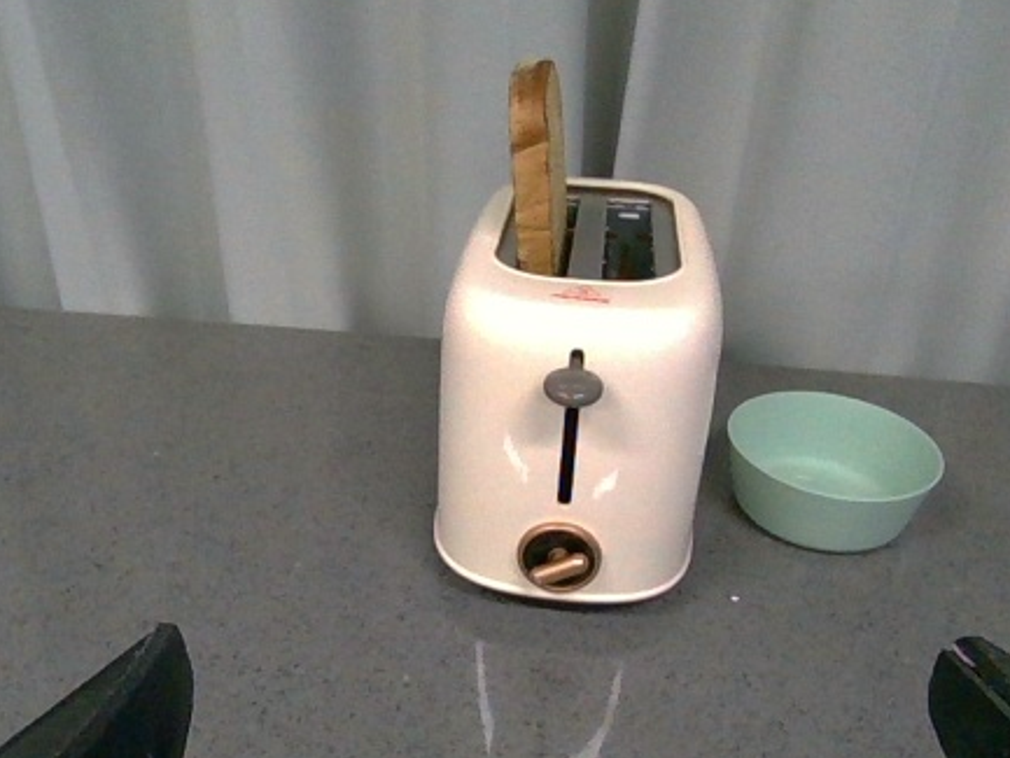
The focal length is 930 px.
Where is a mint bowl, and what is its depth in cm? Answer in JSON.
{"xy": [831, 472], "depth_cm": 59.1}
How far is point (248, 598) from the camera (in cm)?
48.2
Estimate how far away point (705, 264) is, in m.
0.446
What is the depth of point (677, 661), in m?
0.445
